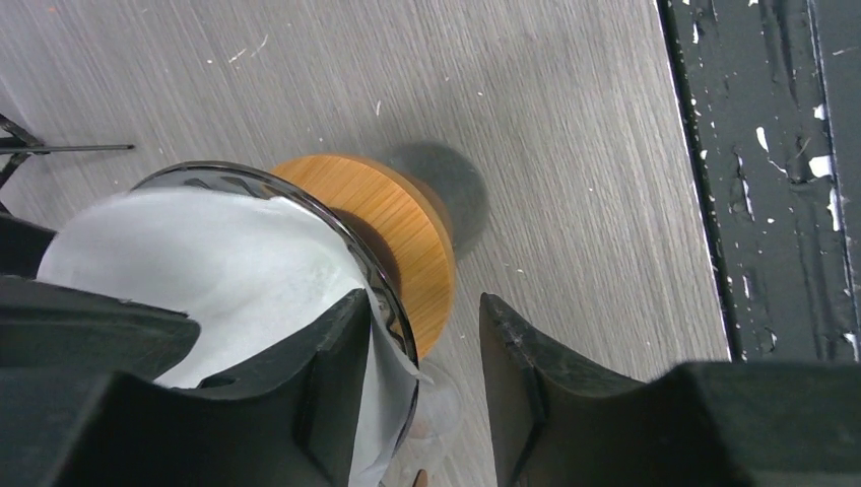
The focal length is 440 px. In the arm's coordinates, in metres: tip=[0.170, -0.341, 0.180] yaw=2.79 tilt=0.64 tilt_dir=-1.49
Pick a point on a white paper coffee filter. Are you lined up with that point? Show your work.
White paper coffee filter: at (225, 258)
Spot straight below the gripper: (441, 275)
Offset right in the picture ≈ -0.059 m
Offset up in the picture ≈ 0.017 m
Picture right, in the arm's axes = (cos(yaw), sin(yaw)) = (cos(2.79), sin(2.79)) = (-0.939, 0.344)
Picture up, in the arm's axes = (-sin(yaw), cos(yaw)) = (-0.344, -0.939)
Move = offset right × picture right + offset up × picture up = -0.059 × (-0.939, 0.344) + 0.017 × (-0.344, -0.939) = (0.050, -0.036) m
Goal = tip + move = (0.170, -0.341) + (0.050, -0.036) = (0.220, -0.377) m
Distance to move = √(0.050² + (-0.036)²) = 0.062 m
Lined up (within 0.02 m)? 0.062 ≥ 0.02, so no
